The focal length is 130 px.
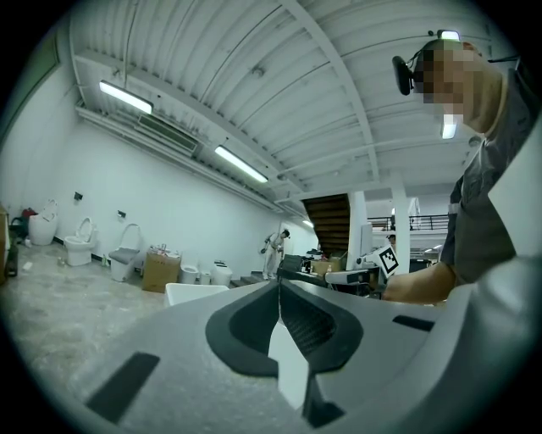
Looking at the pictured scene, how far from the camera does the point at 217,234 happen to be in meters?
3.18

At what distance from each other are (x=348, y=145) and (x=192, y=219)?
350.3cm

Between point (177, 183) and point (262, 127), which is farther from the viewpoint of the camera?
point (177, 183)

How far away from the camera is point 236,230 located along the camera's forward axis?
3603 millimetres

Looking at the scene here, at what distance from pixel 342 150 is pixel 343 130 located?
1.299 ft

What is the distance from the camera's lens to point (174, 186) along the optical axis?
2.48 metres

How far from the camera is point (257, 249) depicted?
4054 millimetres

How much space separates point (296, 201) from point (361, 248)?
2.12 m

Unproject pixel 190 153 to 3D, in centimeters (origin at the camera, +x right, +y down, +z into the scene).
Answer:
(-169.0, -128.6, 220.2)

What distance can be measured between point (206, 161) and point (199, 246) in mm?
2119

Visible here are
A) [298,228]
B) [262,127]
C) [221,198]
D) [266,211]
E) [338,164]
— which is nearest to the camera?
[262,127]

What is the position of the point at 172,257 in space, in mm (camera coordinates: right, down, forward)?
(-1739, 701, 1810)

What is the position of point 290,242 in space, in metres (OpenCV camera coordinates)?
(0.693, 1.070, 5.281)

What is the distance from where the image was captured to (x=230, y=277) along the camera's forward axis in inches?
108.25

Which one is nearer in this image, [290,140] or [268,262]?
[290,140]

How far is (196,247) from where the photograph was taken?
2.76m

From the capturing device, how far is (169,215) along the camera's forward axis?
239.6 cm

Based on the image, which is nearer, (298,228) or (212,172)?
(212,172)

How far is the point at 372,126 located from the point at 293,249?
496.1 cm

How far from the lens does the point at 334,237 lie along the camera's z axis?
3856 mm

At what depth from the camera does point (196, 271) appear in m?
2.28

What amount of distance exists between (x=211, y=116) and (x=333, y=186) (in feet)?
8.79

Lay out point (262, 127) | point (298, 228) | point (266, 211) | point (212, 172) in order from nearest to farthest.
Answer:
point (262, 127) → point (212, 172) → point (266, 211) → point (298, 228)
